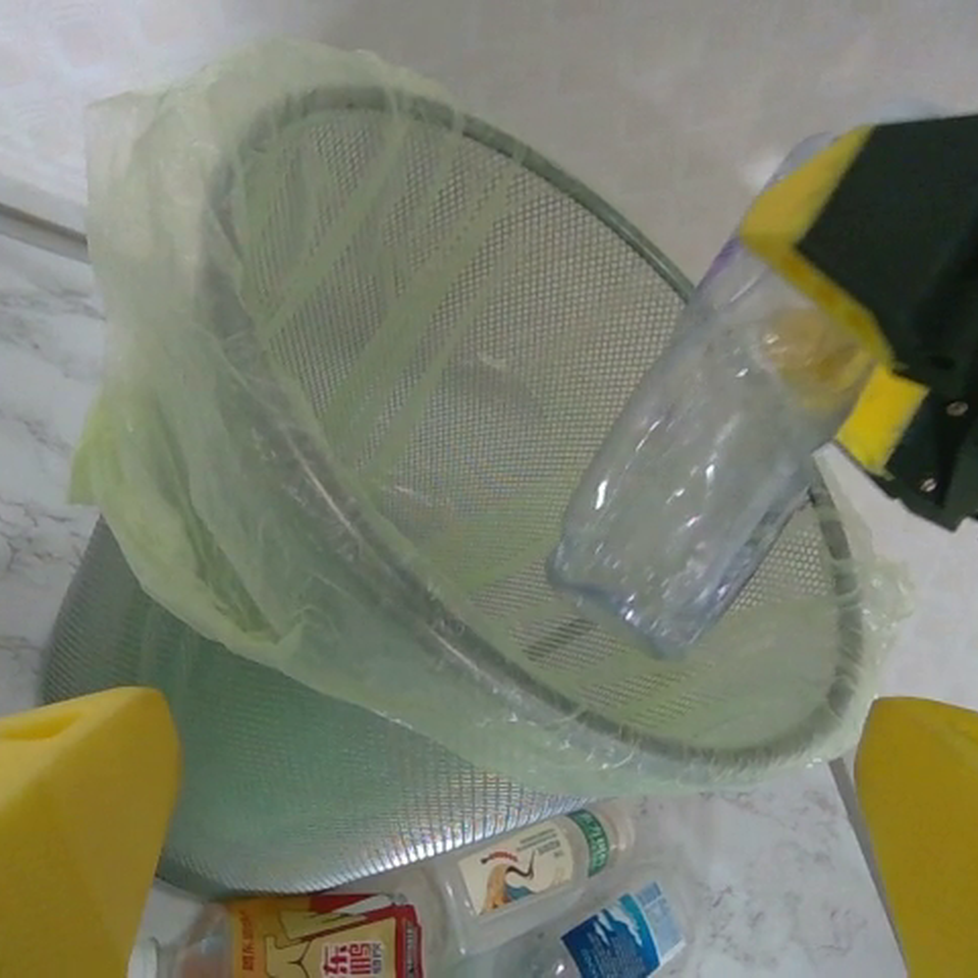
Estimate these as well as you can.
the liner-wrapped bin @ (267, 469) offset left or right of the gripper	Left by 5 centimeters.
TCP advance needed to reach the liner-wrapped bin @ (267, 469)	7 centimeters.
